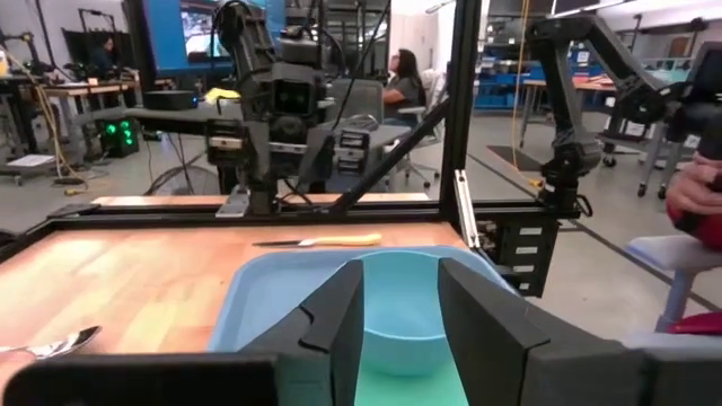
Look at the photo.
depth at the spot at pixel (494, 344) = 7.0 cm.
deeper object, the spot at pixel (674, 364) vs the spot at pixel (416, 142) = The spot at pixel (416, 142).
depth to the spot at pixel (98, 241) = 62.9 cm.
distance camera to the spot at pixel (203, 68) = 118.3 cm.
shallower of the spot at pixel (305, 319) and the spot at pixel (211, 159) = The spot at pixel (305, 319).
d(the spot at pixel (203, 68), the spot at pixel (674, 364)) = 135.7 cm.
